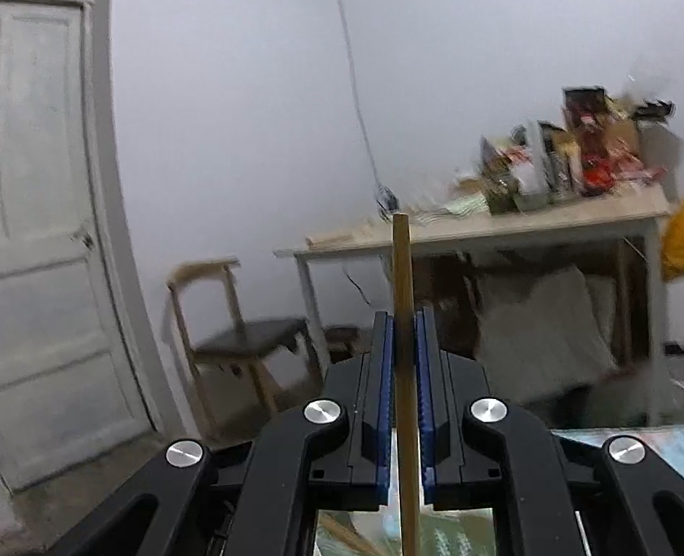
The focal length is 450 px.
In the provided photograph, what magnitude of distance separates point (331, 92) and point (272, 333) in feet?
5.13

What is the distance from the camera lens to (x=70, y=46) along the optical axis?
1509 millimetres

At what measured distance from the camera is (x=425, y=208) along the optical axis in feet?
6.33

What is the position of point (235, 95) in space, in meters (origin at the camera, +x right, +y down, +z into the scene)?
(-0.527, -0.843, 1.960)

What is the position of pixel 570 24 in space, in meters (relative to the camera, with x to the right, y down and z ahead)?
(1.137, -1.267, 1.780)

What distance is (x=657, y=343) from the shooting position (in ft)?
2.88

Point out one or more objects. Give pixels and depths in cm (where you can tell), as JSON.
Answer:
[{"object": "single upright chopstick", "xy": [401, 288]}, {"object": "white door", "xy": [19, 201], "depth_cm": 141.7}]

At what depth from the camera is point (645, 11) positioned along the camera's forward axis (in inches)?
59.63

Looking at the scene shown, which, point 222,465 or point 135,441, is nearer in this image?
point 222,465

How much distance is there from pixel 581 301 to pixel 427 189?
34.92 inches

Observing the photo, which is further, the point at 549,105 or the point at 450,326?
the point at 549,105

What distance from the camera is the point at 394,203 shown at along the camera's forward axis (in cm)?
190.4

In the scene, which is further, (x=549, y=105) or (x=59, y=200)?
(x=549, y=105)

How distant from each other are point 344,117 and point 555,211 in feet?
5.77

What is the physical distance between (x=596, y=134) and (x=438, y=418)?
4.958 ft

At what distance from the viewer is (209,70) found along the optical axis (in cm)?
183.8

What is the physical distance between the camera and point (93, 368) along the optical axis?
167.2cm

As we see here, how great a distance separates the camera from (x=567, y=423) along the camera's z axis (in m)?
1.30
